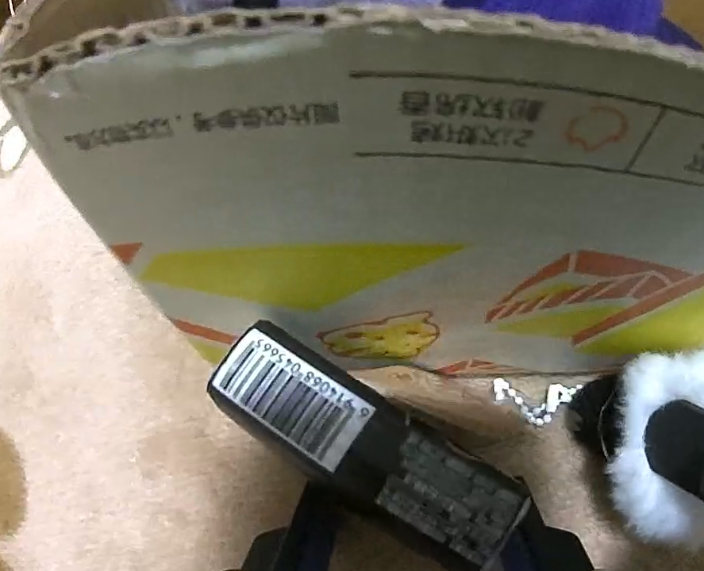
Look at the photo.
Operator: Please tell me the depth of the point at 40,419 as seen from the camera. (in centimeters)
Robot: 18.6
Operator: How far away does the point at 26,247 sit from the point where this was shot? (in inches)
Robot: 9.0
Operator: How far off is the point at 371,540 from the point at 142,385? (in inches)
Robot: 4.5
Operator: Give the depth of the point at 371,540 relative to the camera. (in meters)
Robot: 0.166
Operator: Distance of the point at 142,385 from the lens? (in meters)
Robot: 0.192
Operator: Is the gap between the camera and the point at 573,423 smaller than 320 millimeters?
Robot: Yes.
